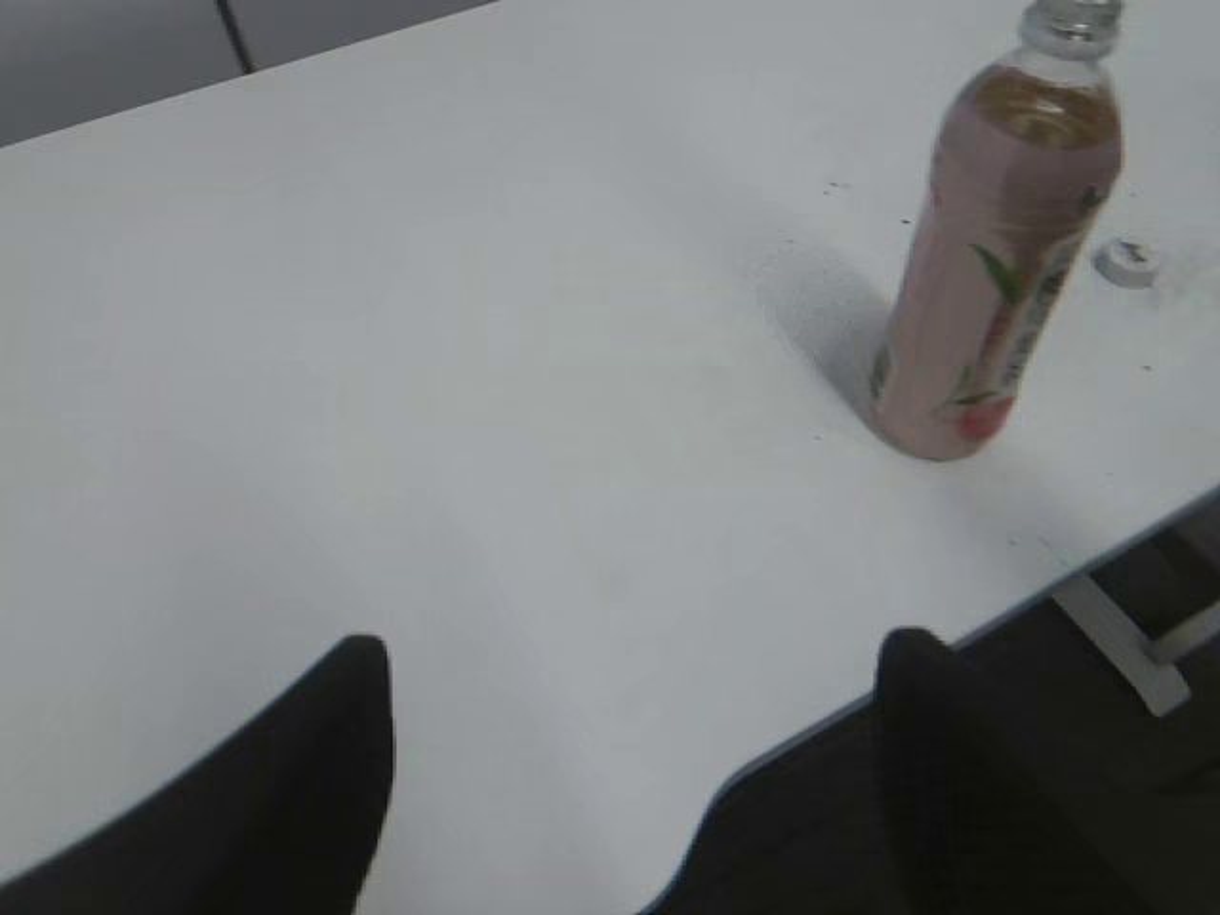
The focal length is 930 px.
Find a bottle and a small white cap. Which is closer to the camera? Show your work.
Bottle: pixel (1026, 162), depth ≈ 29.1 cm
Small white cap: pixel (1129, 262), depth ≈ 51.5 cm
Depths: 29.1 < 51.5
Answer: bottle
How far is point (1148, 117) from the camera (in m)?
0.61
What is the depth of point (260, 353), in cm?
48.3
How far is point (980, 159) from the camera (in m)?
0.30
